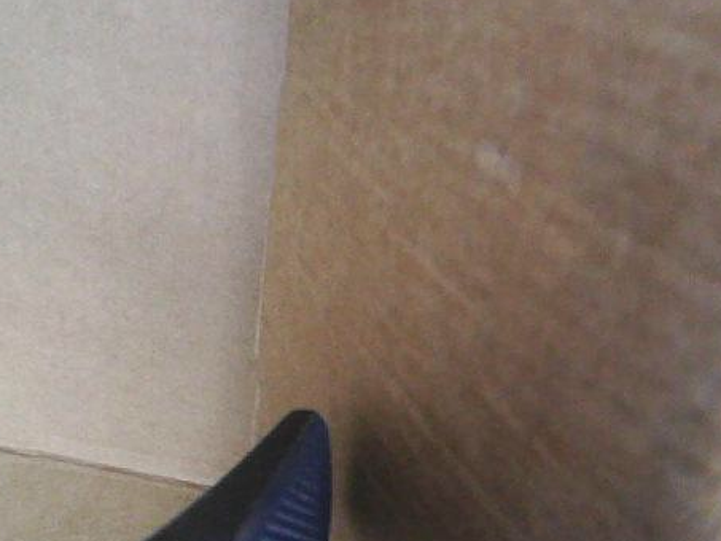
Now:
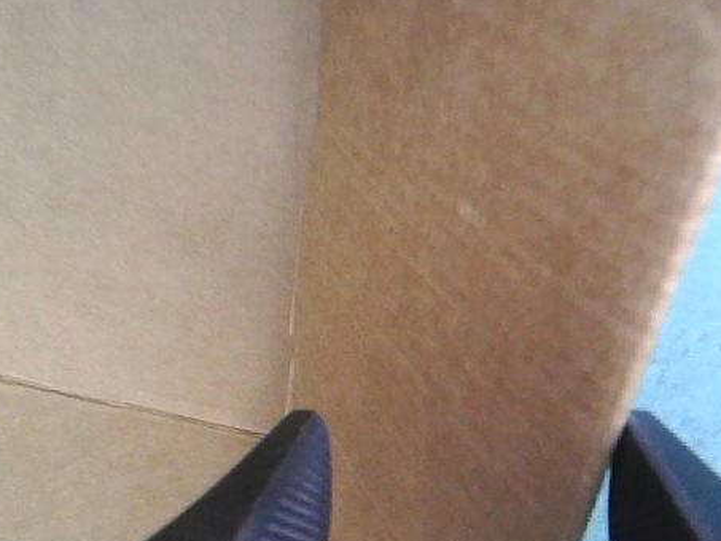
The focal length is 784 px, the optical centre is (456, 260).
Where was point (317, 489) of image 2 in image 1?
on the gripper
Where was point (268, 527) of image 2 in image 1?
on the gripper
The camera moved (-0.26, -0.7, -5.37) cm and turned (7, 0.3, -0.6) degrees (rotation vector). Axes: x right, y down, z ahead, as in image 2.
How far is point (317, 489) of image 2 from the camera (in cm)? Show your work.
In image 1: it moves with the camera, so can't triangulate
Depth by eye ~ 11.2 cm
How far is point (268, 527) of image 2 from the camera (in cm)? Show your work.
In image 1: it moves with the camera, so can't triangulate
Depth by eye ~ 8.9 cm
